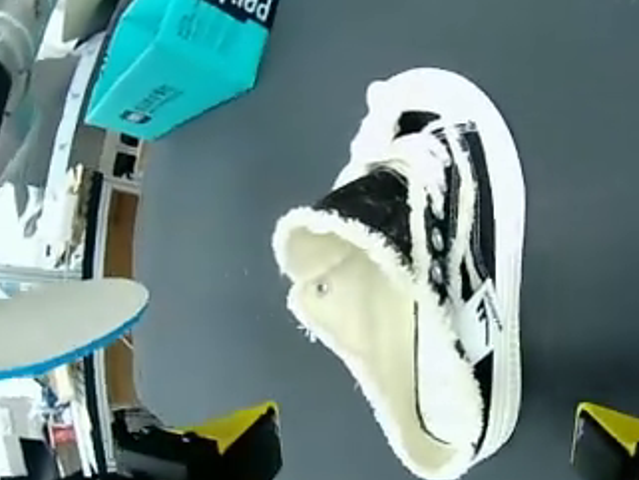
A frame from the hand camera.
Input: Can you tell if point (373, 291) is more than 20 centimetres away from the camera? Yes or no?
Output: Yes.
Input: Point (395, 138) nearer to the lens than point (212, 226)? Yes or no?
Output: Yes.
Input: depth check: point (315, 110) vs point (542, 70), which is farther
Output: point (315, 110)
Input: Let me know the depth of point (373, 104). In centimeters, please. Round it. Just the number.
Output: 23
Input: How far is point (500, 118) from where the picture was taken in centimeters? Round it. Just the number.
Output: 25
